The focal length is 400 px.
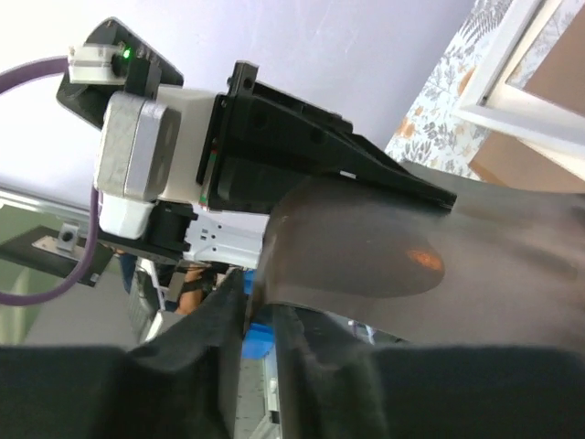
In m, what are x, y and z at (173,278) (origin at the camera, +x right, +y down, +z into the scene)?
(-0.310, 0.152, 0.999)

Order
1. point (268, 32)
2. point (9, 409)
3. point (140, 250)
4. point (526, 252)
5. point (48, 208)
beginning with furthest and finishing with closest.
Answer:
point (48, 208)
point (268, 32)
point (140, 250)
point (526, 252)
point (9, 409)

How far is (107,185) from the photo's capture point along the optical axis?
0.525 feet

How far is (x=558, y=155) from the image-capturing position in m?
0.453

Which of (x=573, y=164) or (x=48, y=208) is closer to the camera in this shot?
(x=573, y=164)

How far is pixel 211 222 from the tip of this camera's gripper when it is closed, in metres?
0.431

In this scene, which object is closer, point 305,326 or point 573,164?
point 305,326

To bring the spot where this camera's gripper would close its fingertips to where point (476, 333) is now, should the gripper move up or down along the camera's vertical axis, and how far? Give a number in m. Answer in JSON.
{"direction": "down", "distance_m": 0.025}

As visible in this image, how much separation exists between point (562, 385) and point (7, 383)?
4.4cm

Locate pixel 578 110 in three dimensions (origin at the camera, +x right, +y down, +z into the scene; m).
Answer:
(0.305, -0.117, 0.448)

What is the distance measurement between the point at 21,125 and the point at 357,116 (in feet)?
2.234

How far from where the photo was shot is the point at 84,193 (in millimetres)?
855

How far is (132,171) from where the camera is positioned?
0.160m

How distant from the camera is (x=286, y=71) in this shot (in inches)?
29.48

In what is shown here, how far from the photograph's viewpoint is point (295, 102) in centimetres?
23.3

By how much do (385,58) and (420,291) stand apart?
27.12 inches

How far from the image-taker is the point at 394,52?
751mm

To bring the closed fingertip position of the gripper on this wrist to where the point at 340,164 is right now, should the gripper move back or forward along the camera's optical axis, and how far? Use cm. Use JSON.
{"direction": "forward", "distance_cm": 5.9}

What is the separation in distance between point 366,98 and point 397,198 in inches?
24.97

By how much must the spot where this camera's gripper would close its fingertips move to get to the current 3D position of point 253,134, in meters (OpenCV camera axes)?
(-0.006, -0.061, 0.045)

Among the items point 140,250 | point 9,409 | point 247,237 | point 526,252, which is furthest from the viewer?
point 247,237

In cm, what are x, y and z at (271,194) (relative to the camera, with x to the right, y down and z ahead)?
(-1.1, -1.3, 20.5)

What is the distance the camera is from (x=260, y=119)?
19.5cm

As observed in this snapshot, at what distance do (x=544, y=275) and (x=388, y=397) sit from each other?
7.53 inches

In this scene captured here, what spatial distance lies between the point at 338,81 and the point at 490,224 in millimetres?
622

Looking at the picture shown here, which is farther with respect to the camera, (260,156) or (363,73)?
(363,73)

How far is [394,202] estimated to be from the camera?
209 millimetres
